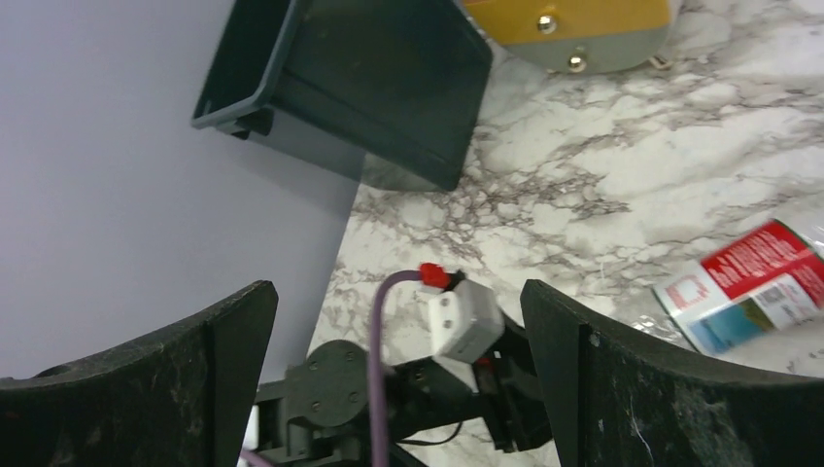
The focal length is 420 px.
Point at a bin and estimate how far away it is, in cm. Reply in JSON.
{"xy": [347, 78], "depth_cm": 49.7}
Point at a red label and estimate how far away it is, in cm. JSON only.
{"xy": [771, 253], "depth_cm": 26.6}
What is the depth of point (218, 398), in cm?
10.5
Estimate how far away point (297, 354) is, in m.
0.879
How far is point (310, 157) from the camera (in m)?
0.674
